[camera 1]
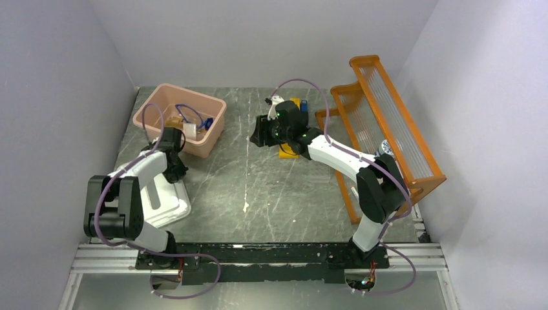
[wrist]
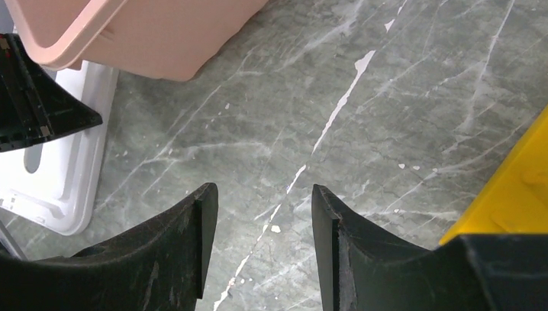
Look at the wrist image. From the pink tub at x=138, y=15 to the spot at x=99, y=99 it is 207mm.
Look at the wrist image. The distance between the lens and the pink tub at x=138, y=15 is 231mm.
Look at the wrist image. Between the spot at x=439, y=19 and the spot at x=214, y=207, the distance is 229mm.
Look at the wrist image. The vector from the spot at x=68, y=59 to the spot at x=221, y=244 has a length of 201mm.
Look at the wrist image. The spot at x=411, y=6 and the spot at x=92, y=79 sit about 360mm from each other.
